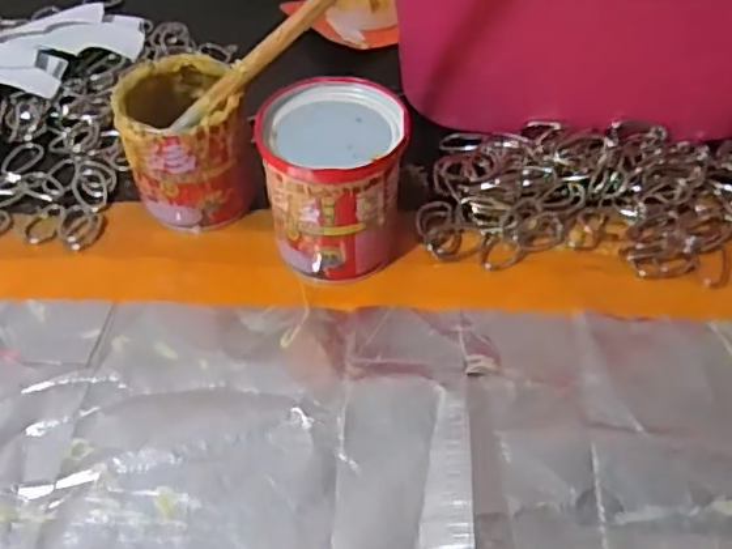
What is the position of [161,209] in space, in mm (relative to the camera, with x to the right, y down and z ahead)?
(-110, -35, 399)

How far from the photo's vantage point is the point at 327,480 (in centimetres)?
31.0

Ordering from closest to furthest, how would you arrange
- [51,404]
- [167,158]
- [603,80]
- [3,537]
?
[3,537] → [51,404] → [167,158] → [603,80]

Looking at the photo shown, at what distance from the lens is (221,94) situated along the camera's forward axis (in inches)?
14.52

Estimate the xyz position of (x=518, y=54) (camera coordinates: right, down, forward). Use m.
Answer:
(0.082, -0.119, 0.400)

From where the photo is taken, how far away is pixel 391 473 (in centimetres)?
31.4

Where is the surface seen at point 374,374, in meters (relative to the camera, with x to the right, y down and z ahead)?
(0.004, 0.046, 0.341)

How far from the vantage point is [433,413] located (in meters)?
0.329

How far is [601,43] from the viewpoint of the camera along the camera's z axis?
406mm

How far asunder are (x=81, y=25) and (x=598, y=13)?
32.1 centimetres

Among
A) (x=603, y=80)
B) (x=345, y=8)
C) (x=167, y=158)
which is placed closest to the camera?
(x=167, y=158)

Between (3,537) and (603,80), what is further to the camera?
(603,80)

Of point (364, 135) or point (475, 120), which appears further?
point (475, 120)

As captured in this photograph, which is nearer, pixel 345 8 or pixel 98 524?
pixel 98 524

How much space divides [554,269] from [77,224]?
255 mm

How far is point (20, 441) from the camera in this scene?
31.7 cm

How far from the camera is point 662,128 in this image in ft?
1.415

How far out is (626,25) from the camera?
40.2 centimetres

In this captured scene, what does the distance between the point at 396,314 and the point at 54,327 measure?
16.5 centimetres

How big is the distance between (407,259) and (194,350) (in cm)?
11.8

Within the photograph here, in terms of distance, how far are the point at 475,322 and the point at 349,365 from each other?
0.216 ft

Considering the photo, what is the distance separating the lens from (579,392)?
0.337 metres

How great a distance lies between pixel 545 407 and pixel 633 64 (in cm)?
20.7
